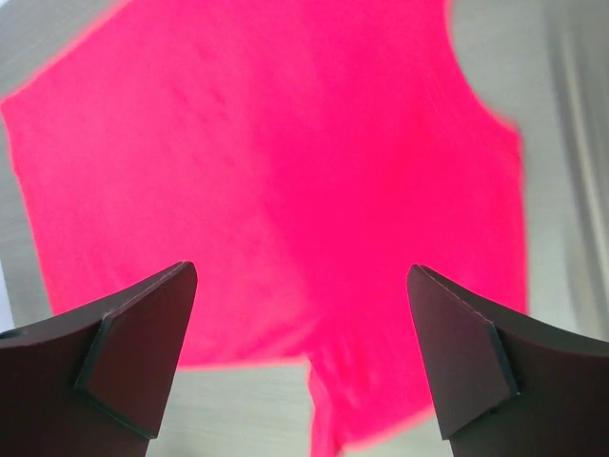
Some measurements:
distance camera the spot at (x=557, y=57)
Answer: roughly 25 cm
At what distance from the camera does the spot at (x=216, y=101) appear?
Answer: roughly 38 cm
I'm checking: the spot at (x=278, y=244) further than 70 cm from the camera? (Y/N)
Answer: N
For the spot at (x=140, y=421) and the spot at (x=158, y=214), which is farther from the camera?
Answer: the spot at (x=158, y=214)
